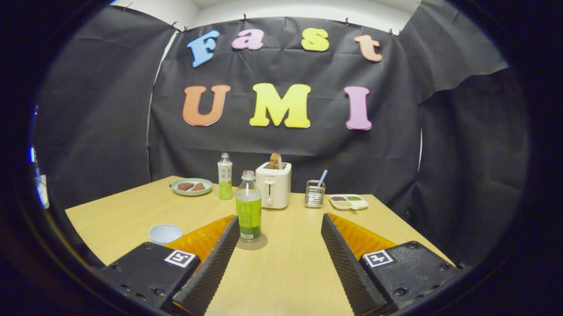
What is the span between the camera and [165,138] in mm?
910

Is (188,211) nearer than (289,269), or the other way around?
(289,269)

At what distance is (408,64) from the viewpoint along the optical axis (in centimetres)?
71.2

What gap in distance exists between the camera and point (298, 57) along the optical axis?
84.2cm

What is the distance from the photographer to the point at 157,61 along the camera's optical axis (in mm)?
786

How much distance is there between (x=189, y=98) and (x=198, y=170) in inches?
20.76

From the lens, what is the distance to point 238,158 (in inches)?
35.99

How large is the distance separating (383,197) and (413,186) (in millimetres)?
237

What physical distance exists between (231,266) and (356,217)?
0.444 metres

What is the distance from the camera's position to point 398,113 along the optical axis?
0.802 metres

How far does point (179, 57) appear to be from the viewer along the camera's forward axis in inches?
34.40

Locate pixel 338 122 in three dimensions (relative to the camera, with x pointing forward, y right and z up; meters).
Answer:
(0.855, 0.306, 0.216)

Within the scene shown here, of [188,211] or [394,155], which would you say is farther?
[394,155]

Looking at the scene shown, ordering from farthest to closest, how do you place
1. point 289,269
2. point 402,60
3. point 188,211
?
point 402,60
point 188,211
point 289,269

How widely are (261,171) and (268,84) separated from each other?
1.978 feet

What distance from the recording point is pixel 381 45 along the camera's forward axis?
2.470ft

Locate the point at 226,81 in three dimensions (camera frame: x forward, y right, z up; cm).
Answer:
(88.5, -33.9, 53.4)

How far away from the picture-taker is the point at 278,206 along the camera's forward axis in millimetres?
589

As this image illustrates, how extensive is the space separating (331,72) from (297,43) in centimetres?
33.3

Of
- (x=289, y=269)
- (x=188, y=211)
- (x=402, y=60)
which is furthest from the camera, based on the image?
(x=402, y=60)

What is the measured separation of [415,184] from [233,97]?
1.267 metres

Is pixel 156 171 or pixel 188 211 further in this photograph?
pixel 156 171

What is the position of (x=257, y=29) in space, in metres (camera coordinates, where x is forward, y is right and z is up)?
(0.836, -0.173, 1.036)
